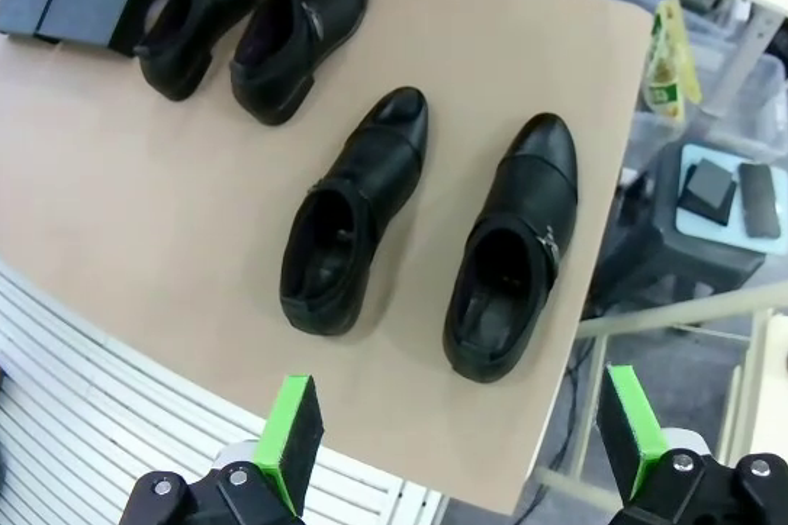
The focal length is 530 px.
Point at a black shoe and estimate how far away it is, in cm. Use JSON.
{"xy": [520, 235], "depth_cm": 42.1}
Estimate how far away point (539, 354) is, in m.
0.484
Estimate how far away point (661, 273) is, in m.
1.097
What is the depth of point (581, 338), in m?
1.366
